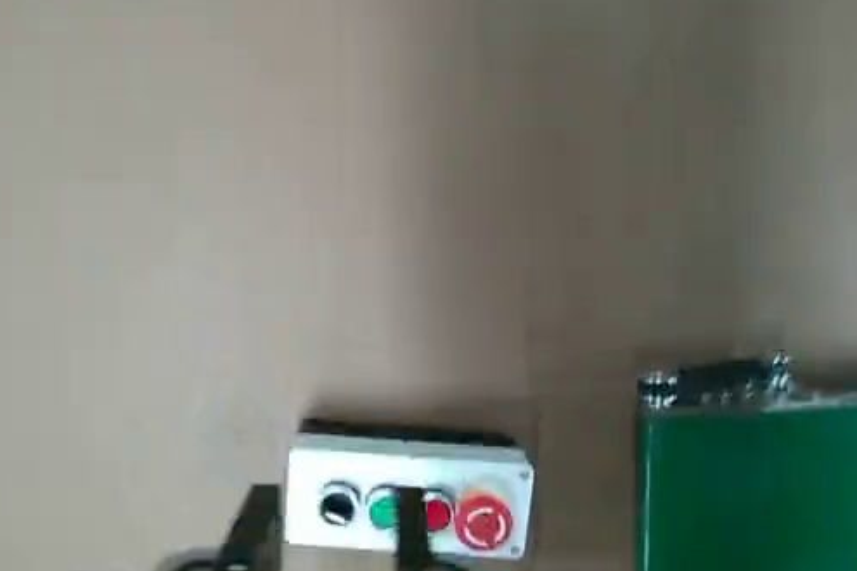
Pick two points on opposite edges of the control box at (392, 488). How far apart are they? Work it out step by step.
True span ≈ 17.0 cm
Edges: (286, 482), (530, 498)
Span in pixels = √((530 - 286)² + (498 - 482)²) = 245 px
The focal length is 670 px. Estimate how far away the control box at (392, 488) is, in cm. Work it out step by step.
Depth = focal length × true span / span in pixels = 670 × 17.0 / 245 = 46.5 cm
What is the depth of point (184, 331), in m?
0.514
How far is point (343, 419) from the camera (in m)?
0.526
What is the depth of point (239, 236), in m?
0.503
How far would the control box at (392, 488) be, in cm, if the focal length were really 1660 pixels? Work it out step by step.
Depth = focal length × true span / span in pixels = 1660 × 17.0 / 245 = 115.2 cm
